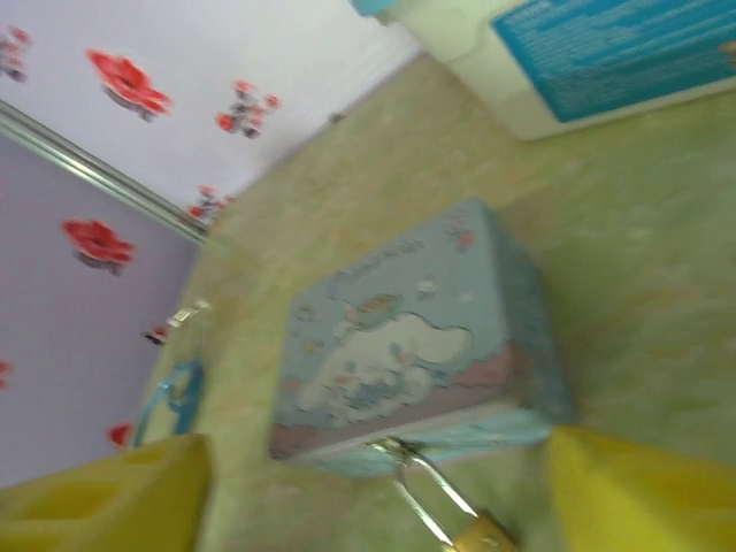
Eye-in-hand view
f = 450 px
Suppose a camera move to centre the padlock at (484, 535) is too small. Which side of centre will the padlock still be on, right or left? right
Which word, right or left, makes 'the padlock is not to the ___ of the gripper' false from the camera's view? right
